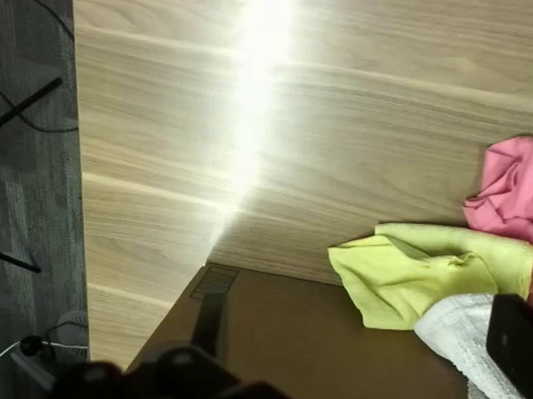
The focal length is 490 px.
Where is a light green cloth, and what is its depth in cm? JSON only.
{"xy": [417, 264], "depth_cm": 50.1}
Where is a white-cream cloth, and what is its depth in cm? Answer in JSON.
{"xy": [450, 328], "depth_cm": 43.7}
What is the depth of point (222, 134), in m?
0.545
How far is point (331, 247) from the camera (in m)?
0.571
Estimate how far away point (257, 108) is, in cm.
52.3
